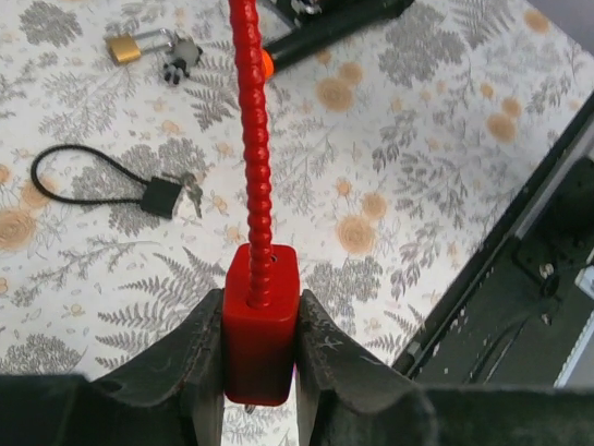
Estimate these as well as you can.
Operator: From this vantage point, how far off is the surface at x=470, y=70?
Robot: 629 mm.
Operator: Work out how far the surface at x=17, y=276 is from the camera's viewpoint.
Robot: 383 mm.
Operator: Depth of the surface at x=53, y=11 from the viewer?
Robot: 489 mm.
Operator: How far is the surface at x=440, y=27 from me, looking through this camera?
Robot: 644 mm.
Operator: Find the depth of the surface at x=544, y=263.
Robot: 531 mm.
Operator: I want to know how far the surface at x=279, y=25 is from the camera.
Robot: 567 mm.
